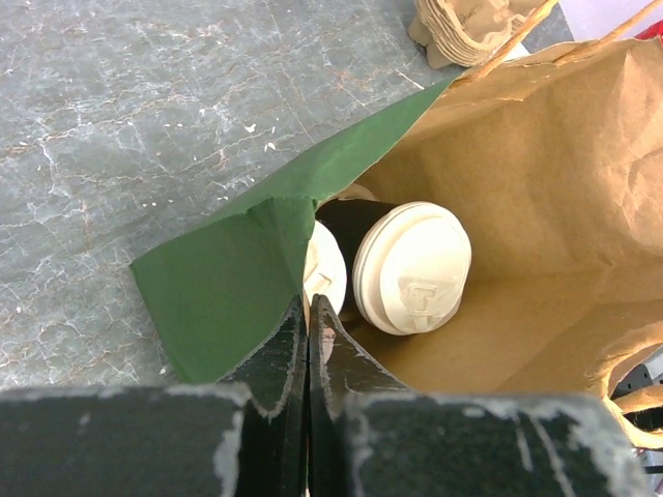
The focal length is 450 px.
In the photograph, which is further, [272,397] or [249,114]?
[249,114]

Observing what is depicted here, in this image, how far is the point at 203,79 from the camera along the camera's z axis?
1.340ft

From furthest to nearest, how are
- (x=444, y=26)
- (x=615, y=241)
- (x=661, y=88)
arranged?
(x=444, y=26)
(x=615, y=241)
(x=661, y=88)

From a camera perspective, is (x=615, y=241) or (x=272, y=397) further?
(x=615, y=241)

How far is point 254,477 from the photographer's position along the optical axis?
42mm

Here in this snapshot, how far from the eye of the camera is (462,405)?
33 mm

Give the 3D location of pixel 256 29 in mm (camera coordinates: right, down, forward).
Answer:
(-77, -222, 450)

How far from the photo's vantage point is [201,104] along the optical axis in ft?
1.317

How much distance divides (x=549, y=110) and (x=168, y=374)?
0.308 meters

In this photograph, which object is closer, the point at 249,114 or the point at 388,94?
the point at 249,114

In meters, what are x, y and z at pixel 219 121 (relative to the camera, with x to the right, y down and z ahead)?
(-0.103, -0.116, 0.405)

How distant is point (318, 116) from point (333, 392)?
0.417 meters

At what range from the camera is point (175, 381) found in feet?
1.090

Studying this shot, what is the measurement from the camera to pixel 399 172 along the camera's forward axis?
334mm

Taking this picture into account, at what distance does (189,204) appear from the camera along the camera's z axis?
37.4 centimetres

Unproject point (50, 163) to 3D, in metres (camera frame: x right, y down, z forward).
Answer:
(-0.214, -0.065, 0.331)

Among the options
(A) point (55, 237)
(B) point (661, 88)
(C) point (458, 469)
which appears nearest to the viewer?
(C) point (458, 469)

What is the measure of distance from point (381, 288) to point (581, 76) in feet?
0.502

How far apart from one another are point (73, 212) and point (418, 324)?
26.4cm

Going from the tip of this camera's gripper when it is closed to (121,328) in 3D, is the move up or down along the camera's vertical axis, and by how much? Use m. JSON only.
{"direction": "down", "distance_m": 0.041}

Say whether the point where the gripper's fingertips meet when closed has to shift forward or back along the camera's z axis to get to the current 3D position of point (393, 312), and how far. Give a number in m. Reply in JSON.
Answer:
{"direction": "forward", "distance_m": 0.123}

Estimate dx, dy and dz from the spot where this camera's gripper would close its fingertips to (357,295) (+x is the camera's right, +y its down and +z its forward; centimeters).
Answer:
(2.3, 1.0, 12.5)

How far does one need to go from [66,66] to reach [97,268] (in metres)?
0.170

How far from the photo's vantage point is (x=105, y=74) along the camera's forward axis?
1.205ft

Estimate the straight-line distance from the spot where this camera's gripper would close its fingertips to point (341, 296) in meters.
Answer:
0.104

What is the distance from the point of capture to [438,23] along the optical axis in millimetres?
497

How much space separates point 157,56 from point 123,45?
0.095ft
